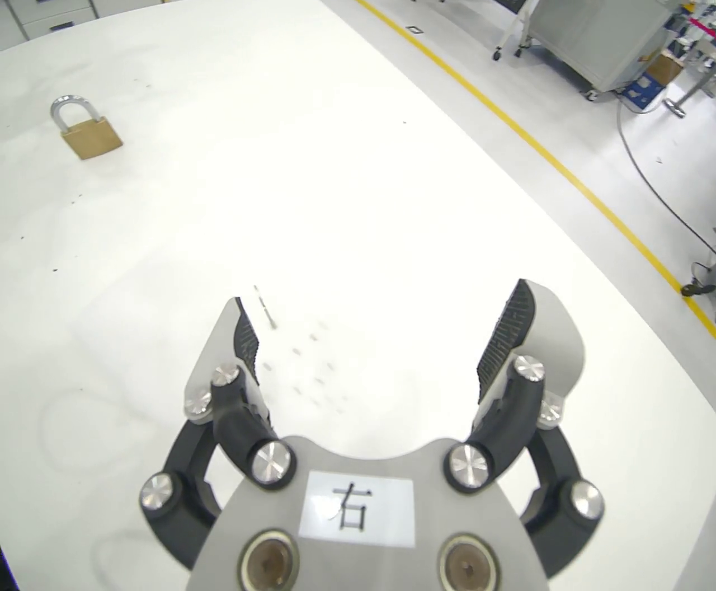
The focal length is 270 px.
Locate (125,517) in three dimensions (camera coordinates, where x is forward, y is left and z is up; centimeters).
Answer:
(16.1, 16.1, -15.9)

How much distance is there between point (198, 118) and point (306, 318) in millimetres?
279

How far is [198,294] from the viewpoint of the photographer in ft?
0.743

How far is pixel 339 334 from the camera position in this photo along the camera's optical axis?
232 millimetres

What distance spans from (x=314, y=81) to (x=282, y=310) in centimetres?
32.8

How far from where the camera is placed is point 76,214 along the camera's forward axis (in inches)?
9.39

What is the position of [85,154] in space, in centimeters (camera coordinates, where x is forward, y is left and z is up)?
(25.9, 29.3, 13.8)

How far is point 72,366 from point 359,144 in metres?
0.351

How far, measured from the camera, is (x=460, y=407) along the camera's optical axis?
22.3cm

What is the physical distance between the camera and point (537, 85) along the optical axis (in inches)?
77.09

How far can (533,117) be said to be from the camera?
176.4 centimetres

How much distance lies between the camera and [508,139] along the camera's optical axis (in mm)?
1607

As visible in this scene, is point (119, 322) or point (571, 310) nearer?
point (119, 322)

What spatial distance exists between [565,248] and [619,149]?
7.855ft

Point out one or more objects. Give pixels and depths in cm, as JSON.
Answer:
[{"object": "key", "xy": [260, 299], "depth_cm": 23.3}, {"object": "padlock", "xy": [88, 133], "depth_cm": 24.8}]

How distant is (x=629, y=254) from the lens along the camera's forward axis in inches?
54.45

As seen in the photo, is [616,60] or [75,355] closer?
[75,355]

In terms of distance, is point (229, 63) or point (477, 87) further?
point (477, 87)
